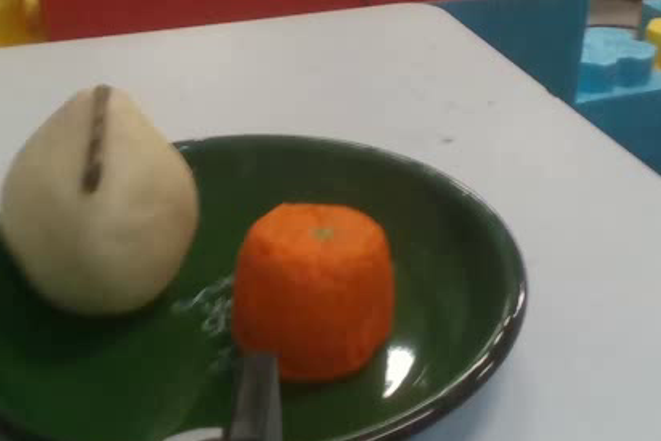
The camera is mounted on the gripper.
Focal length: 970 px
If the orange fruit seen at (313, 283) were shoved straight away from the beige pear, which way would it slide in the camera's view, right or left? right
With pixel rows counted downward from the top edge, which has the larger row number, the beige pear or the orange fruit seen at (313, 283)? the orange fruit
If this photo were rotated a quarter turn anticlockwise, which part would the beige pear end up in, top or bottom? bottom
